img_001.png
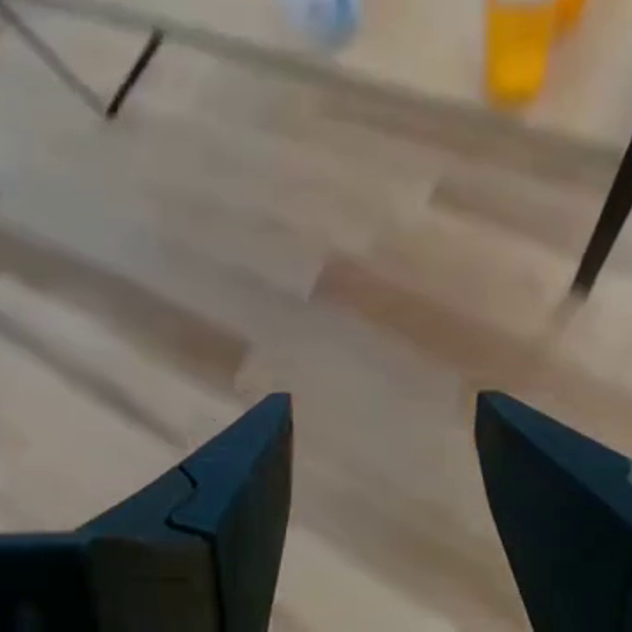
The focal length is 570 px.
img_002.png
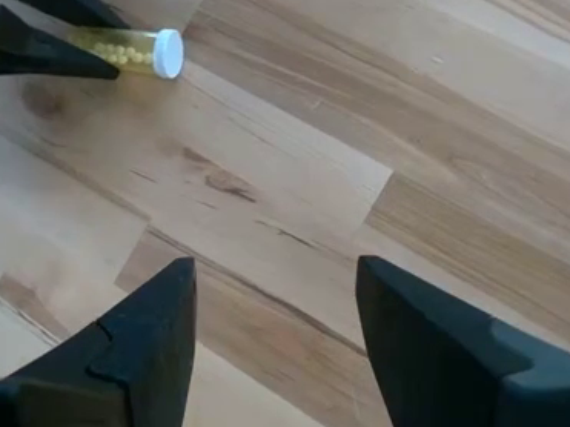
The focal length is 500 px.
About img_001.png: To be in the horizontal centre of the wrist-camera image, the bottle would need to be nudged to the left.
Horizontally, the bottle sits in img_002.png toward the left.
